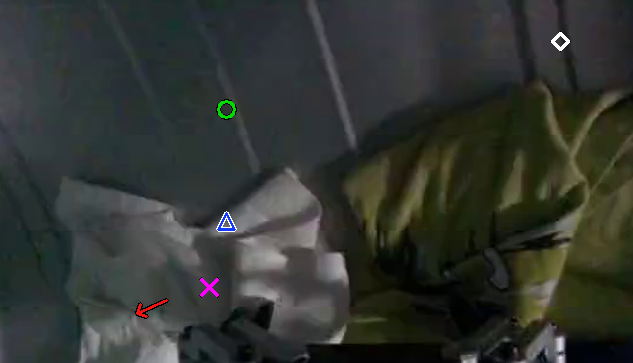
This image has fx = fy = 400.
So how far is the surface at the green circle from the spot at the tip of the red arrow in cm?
13.6 centimeters
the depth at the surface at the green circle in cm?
24.4 centimeters
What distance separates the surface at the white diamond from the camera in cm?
23.2 centimeters
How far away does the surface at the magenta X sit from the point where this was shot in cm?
24.1 centimeters
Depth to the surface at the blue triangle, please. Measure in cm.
24.7 centimeters
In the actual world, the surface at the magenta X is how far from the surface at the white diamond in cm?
26.1 centimeters
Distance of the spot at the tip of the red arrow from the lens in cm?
24.5 centimeters
